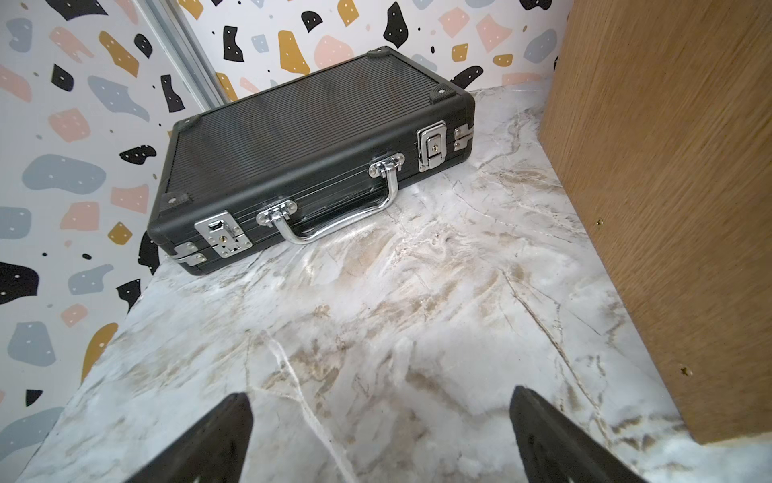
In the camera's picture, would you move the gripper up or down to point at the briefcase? Up
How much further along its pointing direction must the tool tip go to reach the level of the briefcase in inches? 6.8 in
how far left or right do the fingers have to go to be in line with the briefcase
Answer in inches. Left: 2.9 in
